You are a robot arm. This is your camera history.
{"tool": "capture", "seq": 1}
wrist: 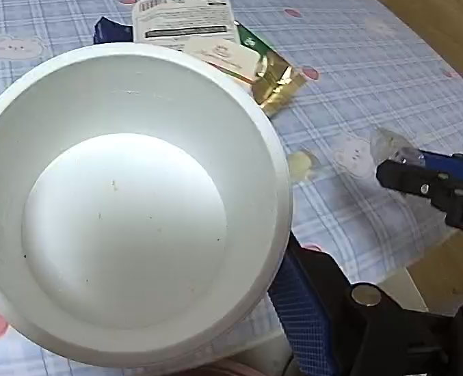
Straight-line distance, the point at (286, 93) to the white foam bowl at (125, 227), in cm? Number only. 34.0
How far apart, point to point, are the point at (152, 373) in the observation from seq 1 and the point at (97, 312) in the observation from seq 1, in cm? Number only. 20.6
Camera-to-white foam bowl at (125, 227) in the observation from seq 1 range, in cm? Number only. 11.9
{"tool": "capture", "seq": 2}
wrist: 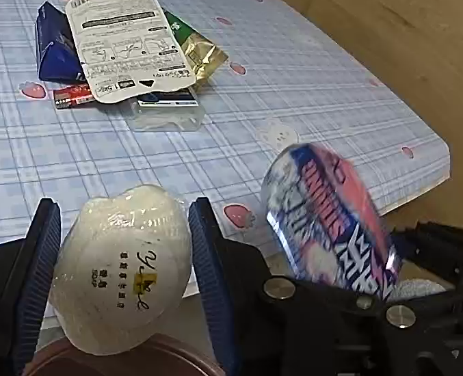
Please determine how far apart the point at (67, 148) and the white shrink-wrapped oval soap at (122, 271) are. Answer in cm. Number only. 25.7
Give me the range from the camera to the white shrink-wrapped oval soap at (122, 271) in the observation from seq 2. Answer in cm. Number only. 12.3
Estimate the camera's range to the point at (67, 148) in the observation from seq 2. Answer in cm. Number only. 34.8
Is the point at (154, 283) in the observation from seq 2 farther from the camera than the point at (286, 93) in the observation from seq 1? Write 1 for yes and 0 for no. 0
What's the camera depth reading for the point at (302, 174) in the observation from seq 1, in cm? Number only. 41.5
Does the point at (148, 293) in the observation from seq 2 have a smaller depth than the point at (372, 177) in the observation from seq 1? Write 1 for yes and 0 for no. 1
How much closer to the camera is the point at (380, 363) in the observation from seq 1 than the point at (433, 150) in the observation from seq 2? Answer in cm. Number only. 59.8
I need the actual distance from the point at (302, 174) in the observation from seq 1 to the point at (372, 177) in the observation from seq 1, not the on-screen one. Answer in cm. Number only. 9.3
